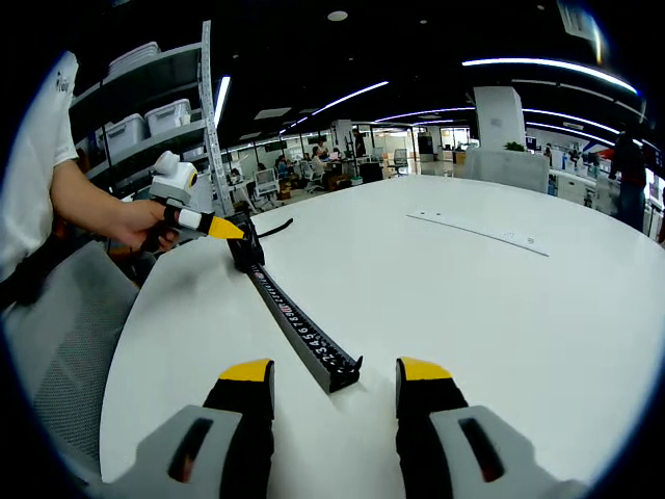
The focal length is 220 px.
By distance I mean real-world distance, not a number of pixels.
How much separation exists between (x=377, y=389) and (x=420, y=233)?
279 mm

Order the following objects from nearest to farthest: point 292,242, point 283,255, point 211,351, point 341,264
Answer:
point 211,351 < point 341,264 < point 283,255 < point 292,242

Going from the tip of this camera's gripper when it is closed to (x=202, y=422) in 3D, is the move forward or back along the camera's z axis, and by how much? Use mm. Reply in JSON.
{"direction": "back", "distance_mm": 79}

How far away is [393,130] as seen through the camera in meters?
5.167

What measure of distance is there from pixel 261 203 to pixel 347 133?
9.884 ft

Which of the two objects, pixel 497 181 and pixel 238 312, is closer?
pixel 238 312

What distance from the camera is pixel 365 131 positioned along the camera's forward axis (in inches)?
204.87

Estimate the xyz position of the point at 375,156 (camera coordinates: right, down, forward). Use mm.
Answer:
(991, -2535, 5119)

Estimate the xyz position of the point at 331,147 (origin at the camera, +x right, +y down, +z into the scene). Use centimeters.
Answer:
(-12.0, -293.7, 540.5)

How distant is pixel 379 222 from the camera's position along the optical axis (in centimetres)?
42.1

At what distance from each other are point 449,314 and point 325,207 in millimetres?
490

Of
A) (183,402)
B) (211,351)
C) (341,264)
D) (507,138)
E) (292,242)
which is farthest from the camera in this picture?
(507,138)

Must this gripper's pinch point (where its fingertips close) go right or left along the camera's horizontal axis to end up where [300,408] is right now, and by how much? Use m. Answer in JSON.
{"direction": "left", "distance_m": 0.028}

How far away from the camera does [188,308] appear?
0.811 feet

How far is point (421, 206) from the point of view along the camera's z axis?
49.0cm

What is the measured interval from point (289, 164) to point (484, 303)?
579.5cm

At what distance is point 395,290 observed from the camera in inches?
8.83

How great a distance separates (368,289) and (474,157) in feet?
3.151

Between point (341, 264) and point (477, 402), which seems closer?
point (477, 402)

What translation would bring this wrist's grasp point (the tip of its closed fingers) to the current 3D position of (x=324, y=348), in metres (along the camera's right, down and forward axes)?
(-0.013, 0.006, 0.026)

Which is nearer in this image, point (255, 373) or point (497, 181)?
point (255, 373)

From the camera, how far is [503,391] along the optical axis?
9.5cm

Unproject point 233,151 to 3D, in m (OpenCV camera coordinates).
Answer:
(-2.731, -2.789, 4.901)

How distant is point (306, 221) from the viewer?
50.6 cm

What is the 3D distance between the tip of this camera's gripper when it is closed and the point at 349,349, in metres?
0.042

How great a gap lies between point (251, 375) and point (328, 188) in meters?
4.922

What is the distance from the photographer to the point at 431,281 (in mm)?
226
